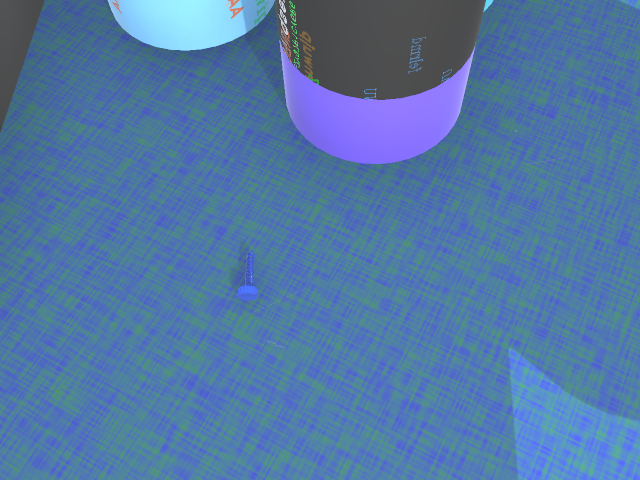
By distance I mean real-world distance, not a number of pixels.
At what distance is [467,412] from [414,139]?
10.5 centimetres

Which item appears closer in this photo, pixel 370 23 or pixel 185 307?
pixel 370 23

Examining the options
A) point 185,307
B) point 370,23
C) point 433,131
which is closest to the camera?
point 370,23

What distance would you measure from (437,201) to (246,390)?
0.103m

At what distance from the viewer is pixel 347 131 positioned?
0.269 m

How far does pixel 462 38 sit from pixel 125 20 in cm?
15.2

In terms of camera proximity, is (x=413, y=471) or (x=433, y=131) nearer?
(x=413, y=471)

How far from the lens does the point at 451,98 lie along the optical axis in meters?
0.268

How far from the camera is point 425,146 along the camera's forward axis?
0.931ft

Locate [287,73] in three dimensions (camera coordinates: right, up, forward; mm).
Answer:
(-13, 64, 271)

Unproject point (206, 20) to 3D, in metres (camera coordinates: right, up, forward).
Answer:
(-0.048, 0.092, 0.296)

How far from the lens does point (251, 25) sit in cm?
31.3

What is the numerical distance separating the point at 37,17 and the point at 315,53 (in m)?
0.162

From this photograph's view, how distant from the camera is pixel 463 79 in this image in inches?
10.53

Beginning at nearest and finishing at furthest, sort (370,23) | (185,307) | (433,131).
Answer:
(370,23)
(185,307)
(433,131)

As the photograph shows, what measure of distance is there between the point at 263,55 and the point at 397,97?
0.294 feet

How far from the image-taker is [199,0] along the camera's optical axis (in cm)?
28.6

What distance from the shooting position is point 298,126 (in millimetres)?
292

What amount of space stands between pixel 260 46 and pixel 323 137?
6.6 centimetres

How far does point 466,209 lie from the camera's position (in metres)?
0.274

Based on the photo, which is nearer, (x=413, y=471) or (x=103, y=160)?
(x=413, y=471)

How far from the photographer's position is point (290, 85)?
0.902ft

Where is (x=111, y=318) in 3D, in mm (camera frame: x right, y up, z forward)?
(-76, -29, 256)
